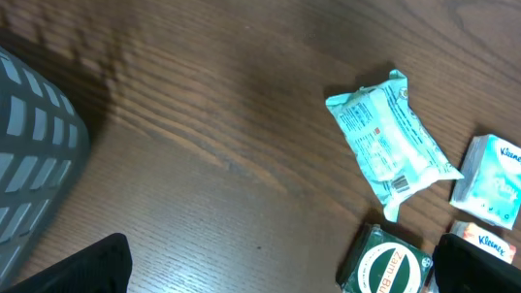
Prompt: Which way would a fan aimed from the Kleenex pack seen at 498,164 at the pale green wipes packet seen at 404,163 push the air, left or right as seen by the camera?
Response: Left.

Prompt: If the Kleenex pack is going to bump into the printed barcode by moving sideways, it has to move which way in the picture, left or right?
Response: Left.

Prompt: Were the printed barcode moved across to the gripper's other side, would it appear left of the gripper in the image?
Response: Yes.

